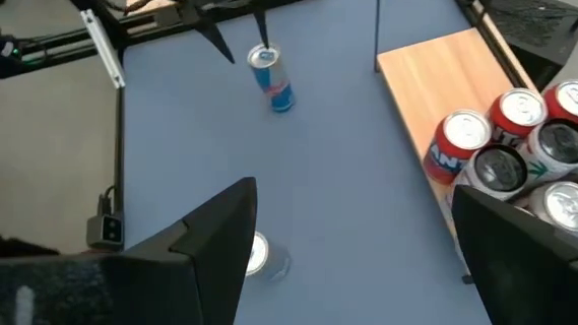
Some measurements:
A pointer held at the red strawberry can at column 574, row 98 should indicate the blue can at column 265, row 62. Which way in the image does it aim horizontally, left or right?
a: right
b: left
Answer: b
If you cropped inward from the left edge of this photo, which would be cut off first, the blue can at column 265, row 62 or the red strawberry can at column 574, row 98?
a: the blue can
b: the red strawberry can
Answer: a
